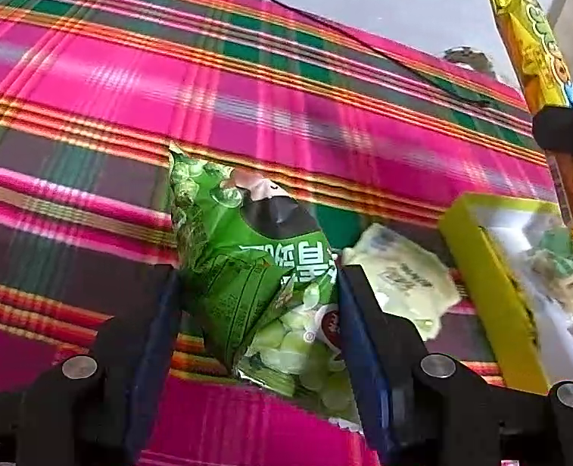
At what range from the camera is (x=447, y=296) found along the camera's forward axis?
27.5cm

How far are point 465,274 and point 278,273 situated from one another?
0.754 ft

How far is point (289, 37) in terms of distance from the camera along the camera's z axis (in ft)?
1.595

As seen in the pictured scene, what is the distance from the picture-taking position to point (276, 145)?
34.1 centimetres

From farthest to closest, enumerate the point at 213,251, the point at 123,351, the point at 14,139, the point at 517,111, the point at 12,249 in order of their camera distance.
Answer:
the point at 517,111, the point at 14,139, the point at 12,249, the point at 213,251, the point at 123,351

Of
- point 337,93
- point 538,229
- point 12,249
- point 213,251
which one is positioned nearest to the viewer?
point 213,251

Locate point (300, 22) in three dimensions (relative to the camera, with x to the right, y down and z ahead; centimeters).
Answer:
(2.0, -25.4, 52.6)

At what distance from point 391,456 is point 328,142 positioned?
0.315 m

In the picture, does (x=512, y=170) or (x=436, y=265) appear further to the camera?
(x=512, y=170)

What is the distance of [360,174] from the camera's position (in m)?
0.354

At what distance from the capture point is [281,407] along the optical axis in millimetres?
213

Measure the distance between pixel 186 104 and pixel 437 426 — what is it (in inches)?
12.24

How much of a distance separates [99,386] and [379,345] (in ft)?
0.175

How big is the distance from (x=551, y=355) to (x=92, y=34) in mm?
454

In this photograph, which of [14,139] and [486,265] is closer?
[14,139]

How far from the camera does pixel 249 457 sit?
19.1 centimetres

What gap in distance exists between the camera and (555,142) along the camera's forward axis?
16.2 centimetres

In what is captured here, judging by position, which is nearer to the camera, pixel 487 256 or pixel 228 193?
pixel 228 193

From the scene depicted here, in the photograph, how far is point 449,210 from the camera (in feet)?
1.078

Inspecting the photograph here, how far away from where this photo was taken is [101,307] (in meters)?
0.212

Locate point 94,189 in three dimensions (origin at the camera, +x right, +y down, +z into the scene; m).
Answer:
(-0.112, -0.023, 0.256)

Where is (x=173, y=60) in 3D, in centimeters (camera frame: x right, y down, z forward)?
(-9.7, -14.8, 37.4)
